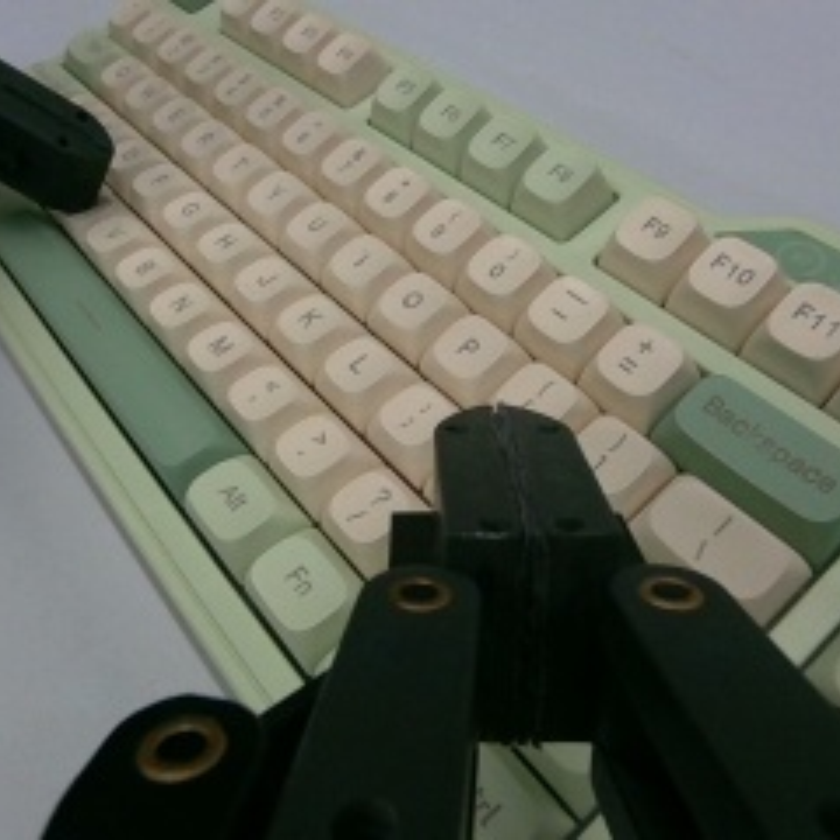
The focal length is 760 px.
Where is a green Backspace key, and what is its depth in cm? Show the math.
Pixel: (764, 463)
Endpoints: (739, 503), (798, 425)
Apparent span = √((798 - 739)² + (503 - 425)²) = 98 px
Real span ≈ 1.7 cm
Distance from the camera = focal length · real span / apparent span = 760 · 1.7 / 98 = 13.2 cm
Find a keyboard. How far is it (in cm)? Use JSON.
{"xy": [267, 316], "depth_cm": 17.5}
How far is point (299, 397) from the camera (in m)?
0.16
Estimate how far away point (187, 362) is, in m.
0.17
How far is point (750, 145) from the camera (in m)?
0.23
